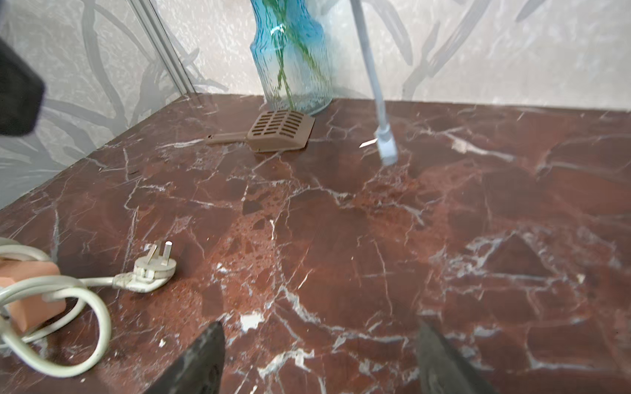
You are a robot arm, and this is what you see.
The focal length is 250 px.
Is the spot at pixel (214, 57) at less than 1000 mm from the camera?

Yes.

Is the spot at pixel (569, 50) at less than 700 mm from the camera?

Yes.

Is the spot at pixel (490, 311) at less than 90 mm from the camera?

No.

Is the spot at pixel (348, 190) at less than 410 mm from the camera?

Yes.

